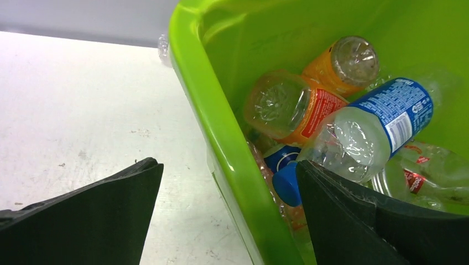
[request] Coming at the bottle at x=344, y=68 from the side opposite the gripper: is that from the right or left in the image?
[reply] Right
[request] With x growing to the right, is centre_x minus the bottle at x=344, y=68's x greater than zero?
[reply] No
